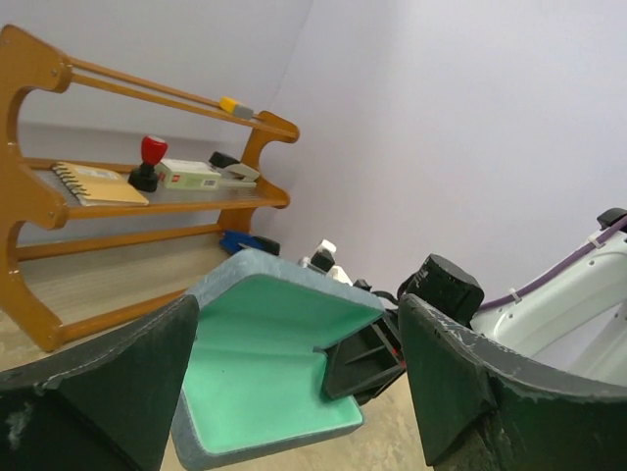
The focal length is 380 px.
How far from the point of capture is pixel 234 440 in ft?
0.663

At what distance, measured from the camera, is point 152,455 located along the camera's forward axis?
105 mm

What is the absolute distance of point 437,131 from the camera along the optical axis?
0.741 metres

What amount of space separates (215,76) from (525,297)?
639 mm

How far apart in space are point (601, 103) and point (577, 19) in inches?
5.74

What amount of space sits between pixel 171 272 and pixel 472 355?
65.7cm

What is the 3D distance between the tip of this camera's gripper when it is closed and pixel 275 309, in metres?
0.093

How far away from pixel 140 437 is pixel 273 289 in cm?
12.1

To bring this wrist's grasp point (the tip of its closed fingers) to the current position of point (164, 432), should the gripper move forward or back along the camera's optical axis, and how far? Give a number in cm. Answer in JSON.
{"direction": "back", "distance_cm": 3.5}

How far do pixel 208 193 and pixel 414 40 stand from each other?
0.500m

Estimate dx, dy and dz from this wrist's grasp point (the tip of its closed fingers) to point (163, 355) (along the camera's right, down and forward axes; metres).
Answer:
(-0.038, 0.010, -0.036)

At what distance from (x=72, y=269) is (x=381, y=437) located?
0.514 metres

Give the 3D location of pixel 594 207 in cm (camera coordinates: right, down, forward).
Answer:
(46.6, -5.3, 63.7)

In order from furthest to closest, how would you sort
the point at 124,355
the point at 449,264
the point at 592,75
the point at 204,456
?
the point at 592,75 → the point at 449,264 → the point at 204,456 → the point at 124,355

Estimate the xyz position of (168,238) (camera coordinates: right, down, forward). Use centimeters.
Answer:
(-30.1, 0.0, 76.1)

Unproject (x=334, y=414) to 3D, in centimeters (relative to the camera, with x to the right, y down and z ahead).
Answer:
(1.2, 12.9, 27.9)

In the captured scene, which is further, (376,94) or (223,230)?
(223,230)

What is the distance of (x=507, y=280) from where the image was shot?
2.332 feet

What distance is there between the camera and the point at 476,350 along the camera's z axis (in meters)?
0.091

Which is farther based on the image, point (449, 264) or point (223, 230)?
point (223, 230)

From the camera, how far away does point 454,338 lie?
9.9cm

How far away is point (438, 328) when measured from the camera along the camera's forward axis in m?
0.107

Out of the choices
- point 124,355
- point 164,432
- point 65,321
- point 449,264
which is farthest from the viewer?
point 65,321

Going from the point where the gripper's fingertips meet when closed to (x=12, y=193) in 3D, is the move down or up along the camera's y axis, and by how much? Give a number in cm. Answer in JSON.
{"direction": "up", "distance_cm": 7.4}

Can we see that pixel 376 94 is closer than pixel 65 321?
No

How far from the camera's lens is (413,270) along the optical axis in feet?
2.593

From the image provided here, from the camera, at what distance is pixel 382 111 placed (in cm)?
78.7
